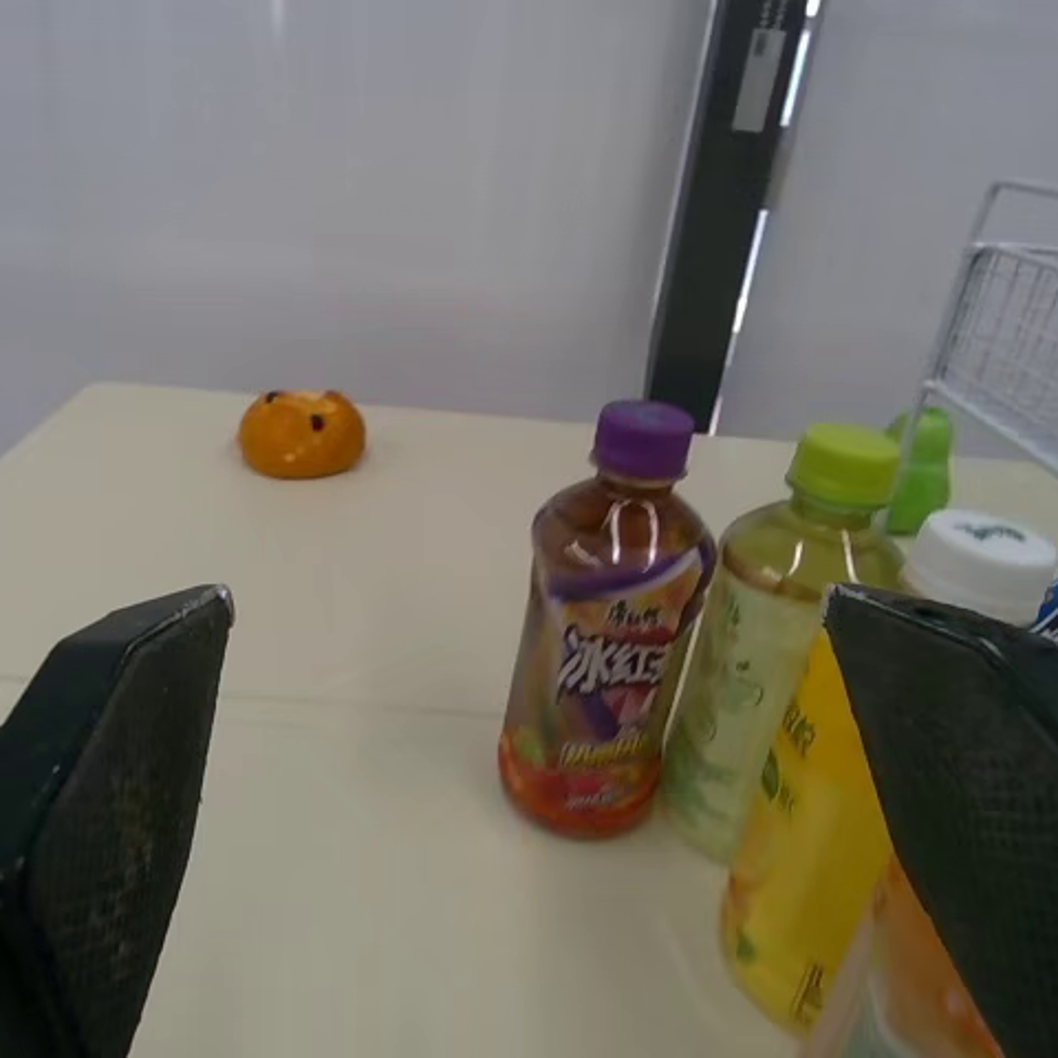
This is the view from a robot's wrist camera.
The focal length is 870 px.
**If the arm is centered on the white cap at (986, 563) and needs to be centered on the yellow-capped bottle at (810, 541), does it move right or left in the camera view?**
Left.

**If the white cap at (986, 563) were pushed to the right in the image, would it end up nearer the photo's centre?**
No.

